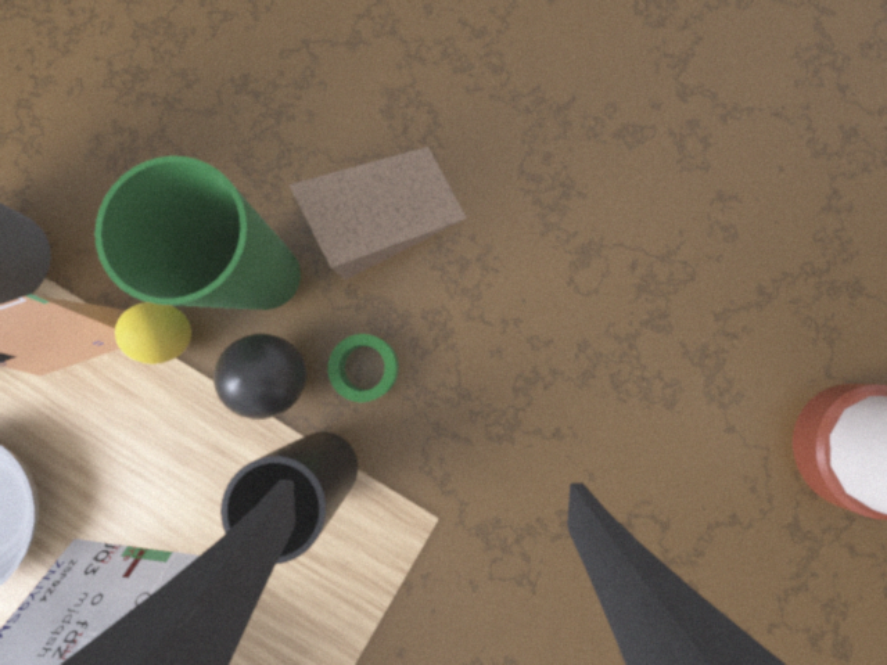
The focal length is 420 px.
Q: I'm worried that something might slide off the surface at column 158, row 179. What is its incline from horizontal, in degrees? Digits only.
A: 84
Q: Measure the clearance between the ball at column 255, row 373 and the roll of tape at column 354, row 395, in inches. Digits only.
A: 0.5
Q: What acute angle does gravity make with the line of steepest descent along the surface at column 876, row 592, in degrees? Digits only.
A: 90
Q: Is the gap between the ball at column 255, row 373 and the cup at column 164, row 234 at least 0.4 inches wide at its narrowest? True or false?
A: true
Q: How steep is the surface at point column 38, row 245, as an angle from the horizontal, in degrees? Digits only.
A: 80
